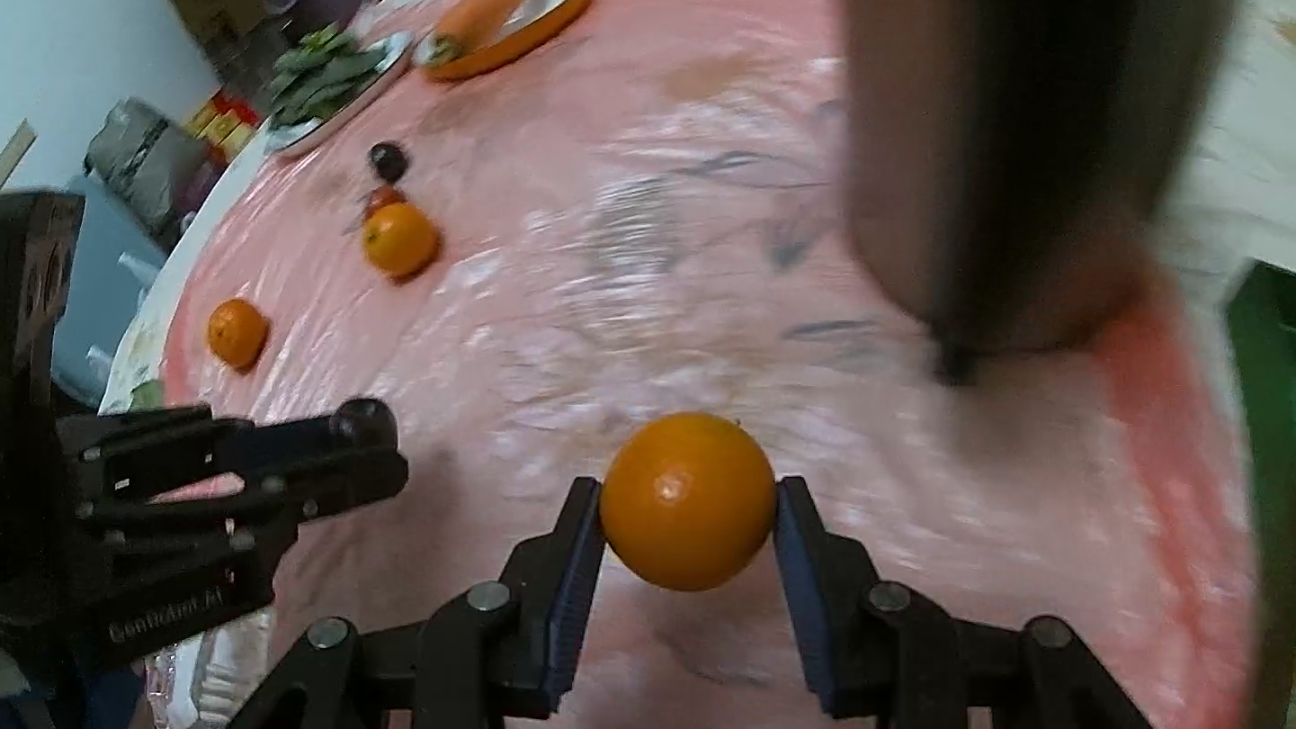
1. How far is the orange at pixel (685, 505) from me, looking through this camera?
0.099 m or so.
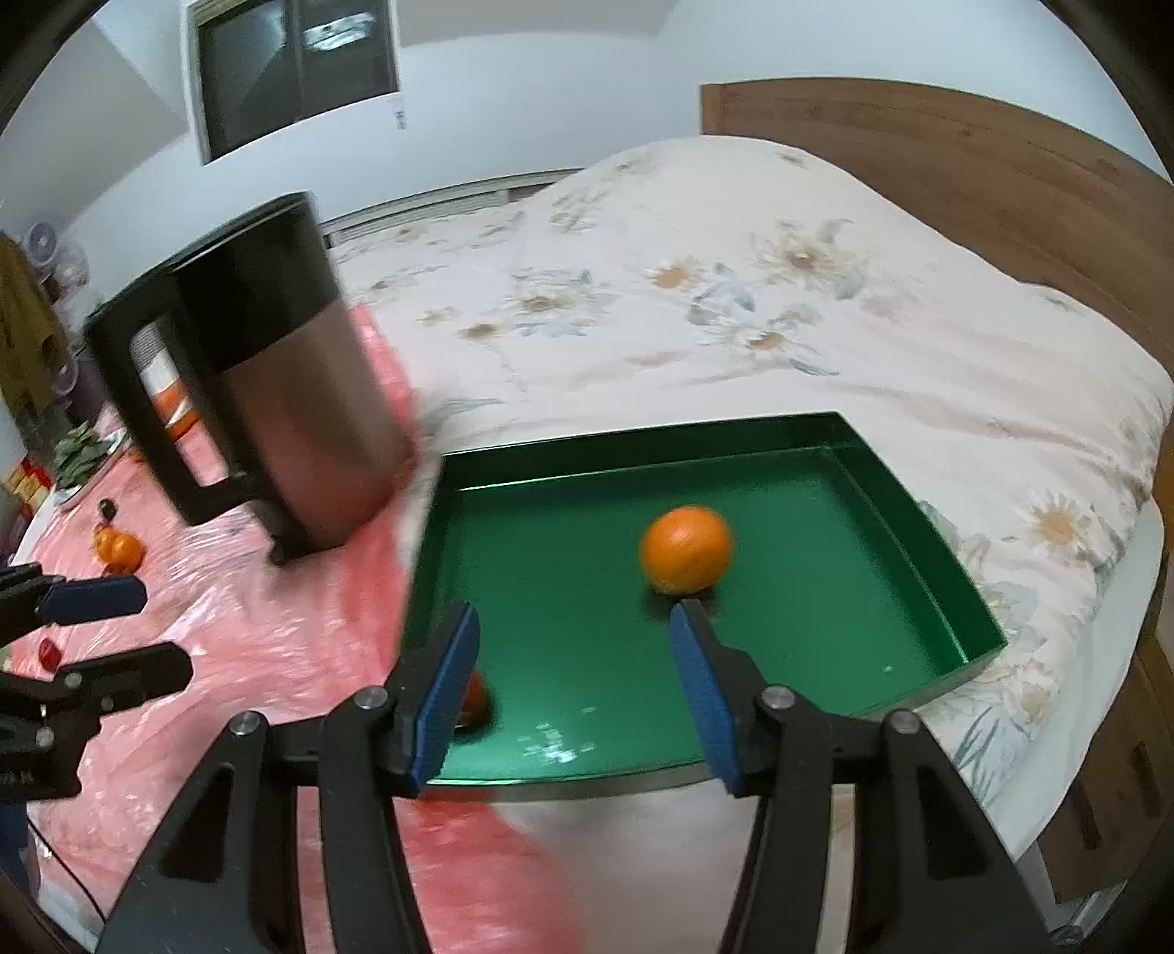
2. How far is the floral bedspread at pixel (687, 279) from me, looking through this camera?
0.554 m or so.
